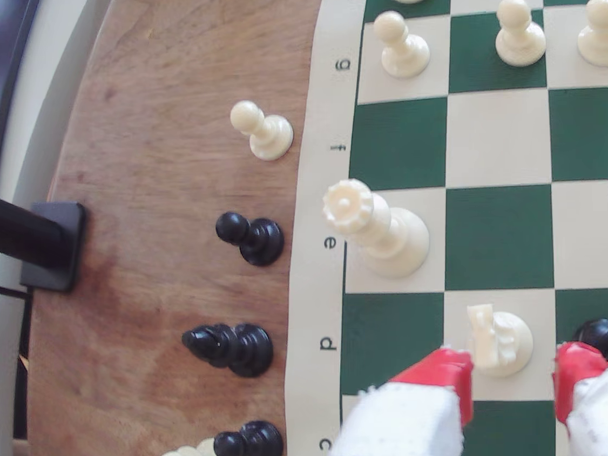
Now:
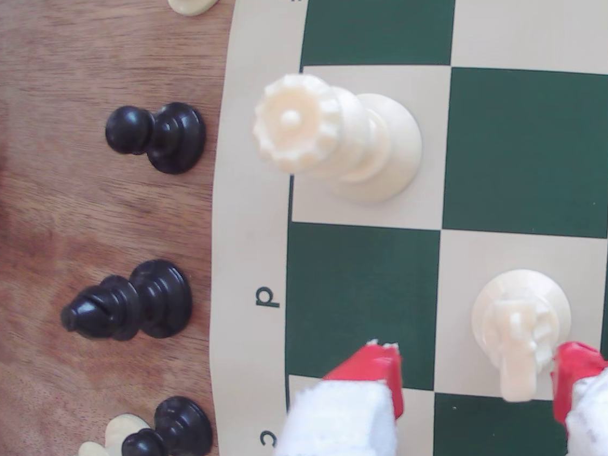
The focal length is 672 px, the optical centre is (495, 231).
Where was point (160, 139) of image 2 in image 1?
[252, 238]
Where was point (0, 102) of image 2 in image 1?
[109, 216]
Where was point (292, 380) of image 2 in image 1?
[346, 400]
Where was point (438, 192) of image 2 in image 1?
[441, 267]
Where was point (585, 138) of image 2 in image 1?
[535, 225]
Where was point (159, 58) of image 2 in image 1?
[247, 188]
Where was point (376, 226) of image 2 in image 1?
[402, 293]
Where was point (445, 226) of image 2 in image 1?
[446, 289]
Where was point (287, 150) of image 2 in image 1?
[343, 220]
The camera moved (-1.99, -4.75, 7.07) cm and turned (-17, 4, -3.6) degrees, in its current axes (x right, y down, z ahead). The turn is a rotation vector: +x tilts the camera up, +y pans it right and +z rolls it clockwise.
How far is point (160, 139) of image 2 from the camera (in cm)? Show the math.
In image 1: (252, 238)
Lens distortion: too large to triangulate
Depth by eye ≈ 14.4 cm
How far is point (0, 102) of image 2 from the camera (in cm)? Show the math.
In image 1: (109, 216)
Lens distortion: too large to triangulate
Depth by eye ≈ 16.1 cm
